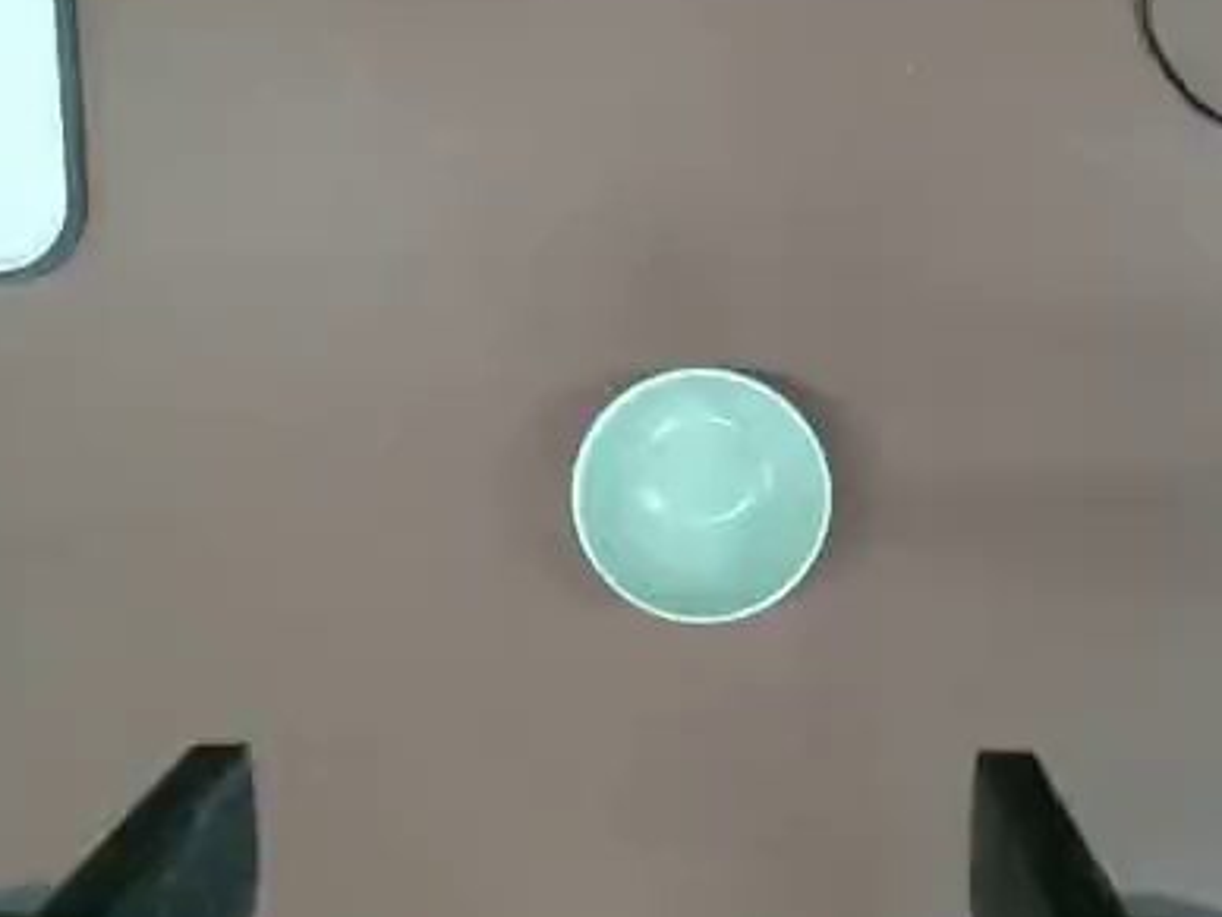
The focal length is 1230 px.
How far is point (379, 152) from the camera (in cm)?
61.4
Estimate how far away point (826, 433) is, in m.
0.619
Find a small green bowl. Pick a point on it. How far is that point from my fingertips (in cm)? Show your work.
Where the fingertips would meet: pixel (620, 770), depth ~ 15.6 cm
Small green bowl: pixel (697, 490), depth ~ 61.2 cm
Ahead = object depth - fingertip depth = 61.2 - 15.6 = 45.6 cm
Right of the fingertips ~ 1.4 cm
Down from the fingertips ~ 0.7 cm
Distance = sqrt(ahead**2 + right**2 + down**2) = sqrt(45.6**2 + 1.4**2 + 0.7**2) = 45.6 cm
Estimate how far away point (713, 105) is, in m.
0.604
